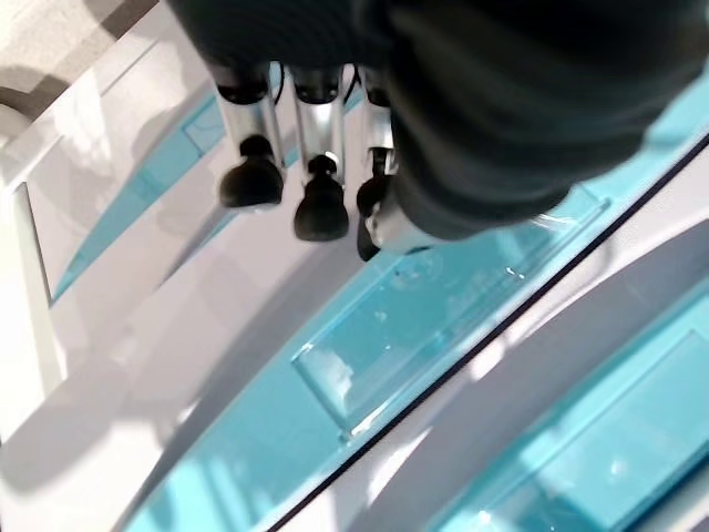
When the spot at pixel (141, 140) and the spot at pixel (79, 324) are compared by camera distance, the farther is the spot at pixel (141, 140).
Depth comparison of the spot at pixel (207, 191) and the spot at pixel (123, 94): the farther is the spot at pixel (123, 94).
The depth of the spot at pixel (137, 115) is 0.357 m.
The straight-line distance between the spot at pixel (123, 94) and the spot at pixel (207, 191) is 0.218 m.
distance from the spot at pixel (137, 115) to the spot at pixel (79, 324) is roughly 0.222 m
